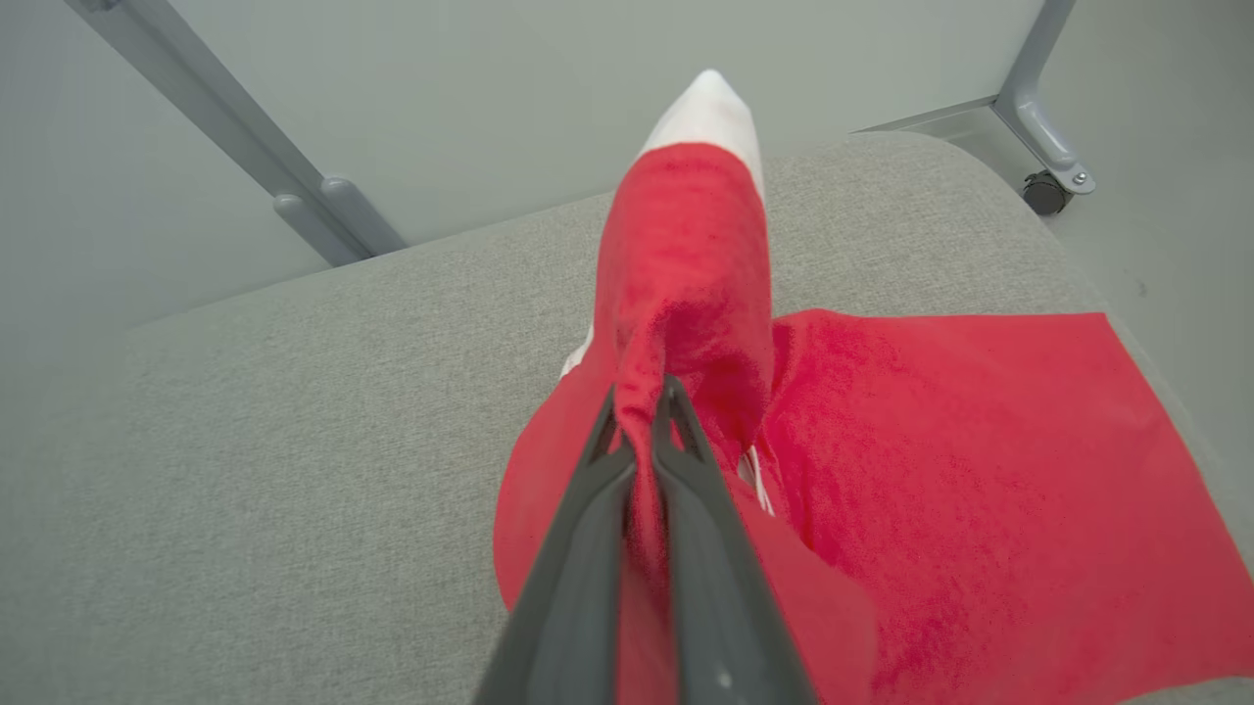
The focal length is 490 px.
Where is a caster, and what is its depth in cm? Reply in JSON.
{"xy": [1043, 192], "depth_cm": 66.8}
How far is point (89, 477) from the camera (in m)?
0.276
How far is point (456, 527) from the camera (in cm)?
22.8
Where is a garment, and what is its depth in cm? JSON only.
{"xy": [932, 441], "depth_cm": 19.2}
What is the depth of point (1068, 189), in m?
0.643
